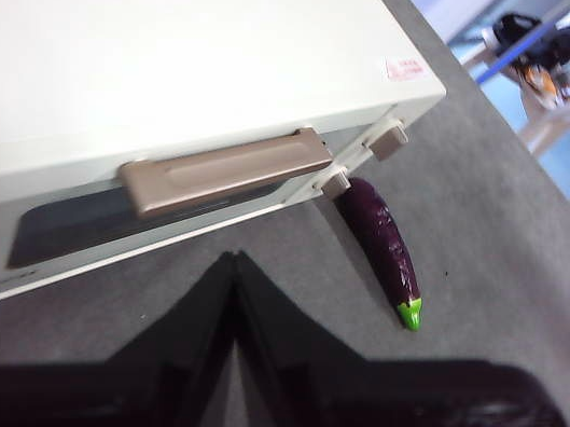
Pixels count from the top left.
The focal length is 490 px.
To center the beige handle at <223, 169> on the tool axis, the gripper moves 0.006 meters to the left and 0.020 meters down.
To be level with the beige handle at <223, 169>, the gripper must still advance 0.137 meters.
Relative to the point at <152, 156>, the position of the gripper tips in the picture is lower.
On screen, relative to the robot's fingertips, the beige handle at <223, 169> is higher.
